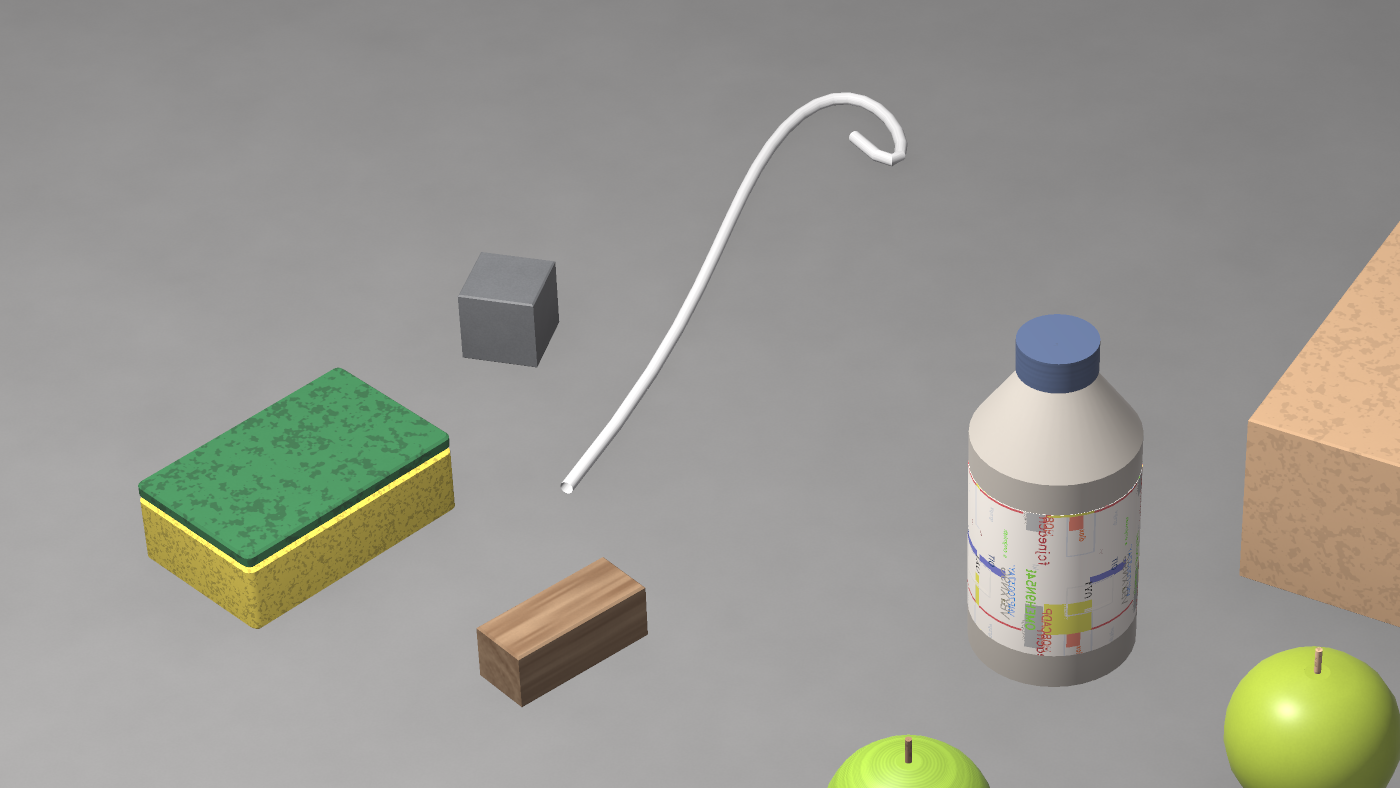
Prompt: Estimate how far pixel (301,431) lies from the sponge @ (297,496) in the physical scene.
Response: 0.04 meters.

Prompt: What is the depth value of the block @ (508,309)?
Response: 1.75 meters.

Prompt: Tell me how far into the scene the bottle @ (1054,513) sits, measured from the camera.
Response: 1.55 meters.

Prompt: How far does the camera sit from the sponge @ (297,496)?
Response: 1.64 meters.

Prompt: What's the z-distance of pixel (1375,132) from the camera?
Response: 1.88 meters.

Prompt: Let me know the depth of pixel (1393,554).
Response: 1.60 meters.

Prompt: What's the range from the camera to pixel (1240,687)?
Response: 1.52 meters.

